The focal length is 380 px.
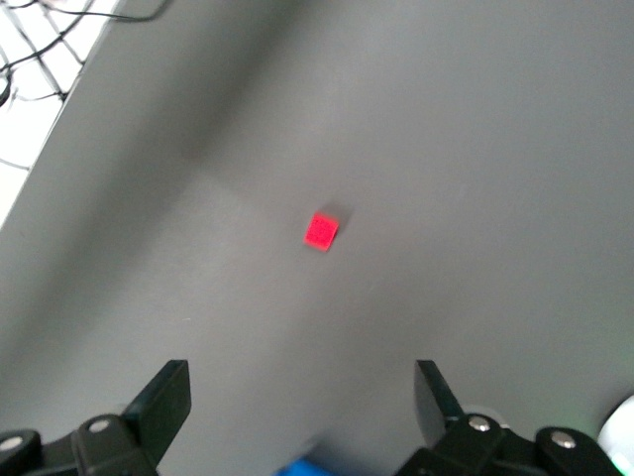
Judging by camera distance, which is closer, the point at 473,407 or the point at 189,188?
the point at 189,188

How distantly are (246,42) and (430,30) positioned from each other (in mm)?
237

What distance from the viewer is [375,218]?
54.7 centimetres

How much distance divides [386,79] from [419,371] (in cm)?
44.4

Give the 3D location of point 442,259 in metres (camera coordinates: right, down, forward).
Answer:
(0.179, 0.029, 0.558)

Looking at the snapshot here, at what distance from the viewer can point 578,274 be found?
0.552 meters

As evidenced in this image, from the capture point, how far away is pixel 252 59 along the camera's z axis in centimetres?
50.2

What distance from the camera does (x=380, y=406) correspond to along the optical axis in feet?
2.051

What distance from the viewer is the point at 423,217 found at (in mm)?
544

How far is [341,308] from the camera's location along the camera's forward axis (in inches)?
23.06

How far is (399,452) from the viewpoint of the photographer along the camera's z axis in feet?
2.121

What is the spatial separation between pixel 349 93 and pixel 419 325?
1.158 ft

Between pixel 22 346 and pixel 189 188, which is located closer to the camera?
pixel 189 188

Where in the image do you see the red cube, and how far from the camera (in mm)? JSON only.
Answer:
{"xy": [321, 231], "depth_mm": 554}

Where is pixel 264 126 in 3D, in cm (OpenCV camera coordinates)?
(-7.5, -15.4, 52.3)

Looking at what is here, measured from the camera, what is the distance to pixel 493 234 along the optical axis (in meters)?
0.545

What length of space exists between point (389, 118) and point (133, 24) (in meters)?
0.360

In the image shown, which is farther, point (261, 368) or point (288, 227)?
point (261, 368)
